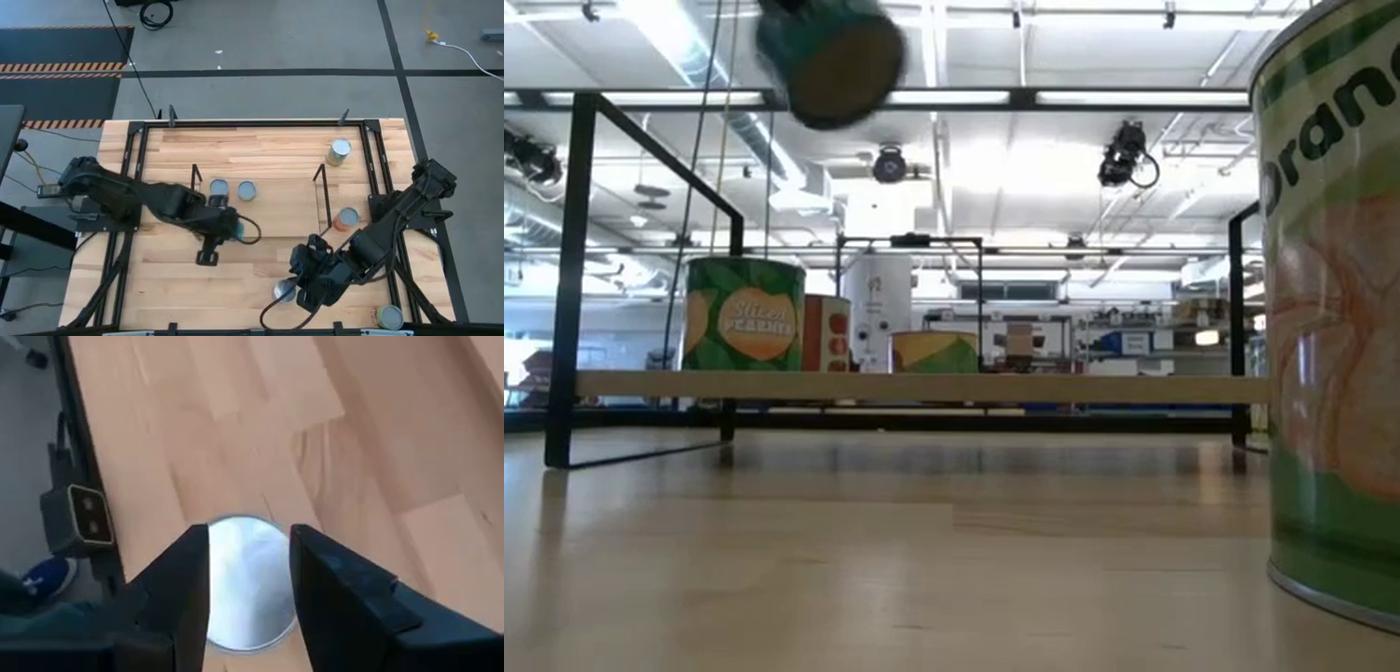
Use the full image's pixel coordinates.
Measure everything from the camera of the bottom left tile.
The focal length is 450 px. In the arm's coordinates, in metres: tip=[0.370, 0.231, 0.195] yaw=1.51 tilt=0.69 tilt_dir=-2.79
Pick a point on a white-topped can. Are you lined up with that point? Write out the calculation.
White-topped can: pixel (240, 584)
Where the gripper would land if it went straight down: (324, 569)
Error right in the picture ≈ -0.029 m
Error up in the picture ≈ -0.010 m
Picture right, in the arm's axes = (cos(yaw), sin(yaw)) = (cos(1.51), sin(1.51)) = (0.061, 0.998)
Picture up, in the arm's axes = (-sin(yaw), cos(yaw)) = (-0.998, 0.061)
Move = error right × picture right + error up × picture up = -0.029 × (0.061, 0.998) + (-0.010) × (-0.998, 0.061) = (0.008, -0.030) m
Target = tip + move = (0.370, 0.231) + (0.008, -0.030) = (0.378, 0.201) m
Length of the move = √(0.008² + (-0.030)²) = 0.031 m
Lined up (within 0.02 m)? 0.031 ≥ 0.02, so no
